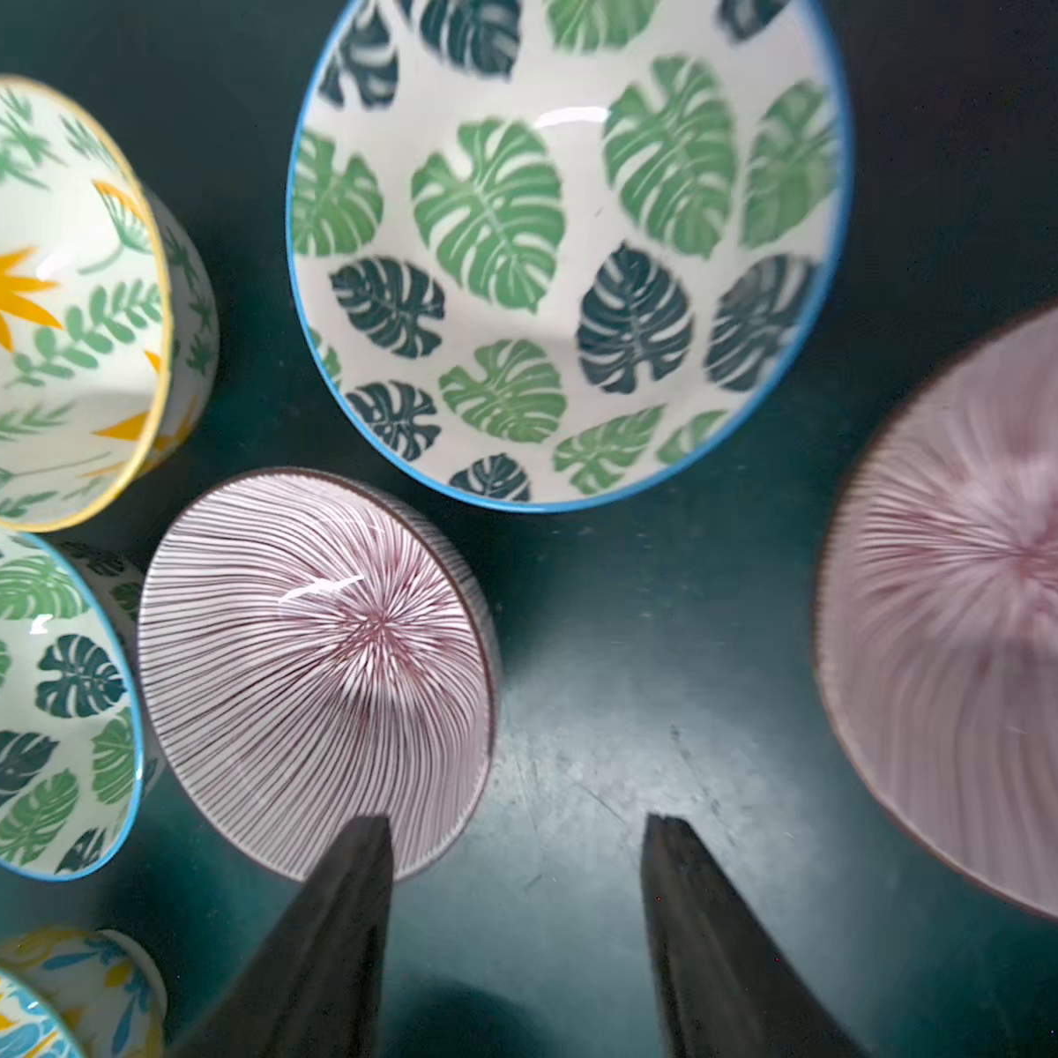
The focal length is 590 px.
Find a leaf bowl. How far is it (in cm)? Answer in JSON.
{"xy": [569, 196], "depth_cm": 17.0}
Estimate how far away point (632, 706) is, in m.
0.20
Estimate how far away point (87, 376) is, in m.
0.22
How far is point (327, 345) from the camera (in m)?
0.15
